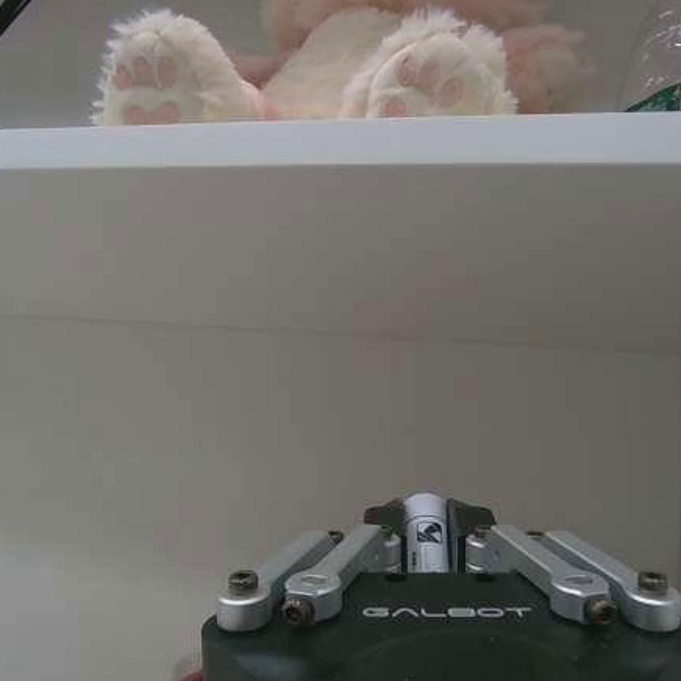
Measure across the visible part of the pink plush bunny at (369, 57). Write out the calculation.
Real span ≈ 23.5 cm
Edge pixels: (105, 65), (576, 51)
Span in the image = √((576 - 105)² + (65 - 51)²) = 471 px
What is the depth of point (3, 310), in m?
0.498
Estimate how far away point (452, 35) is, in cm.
23.2
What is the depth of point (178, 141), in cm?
22.3
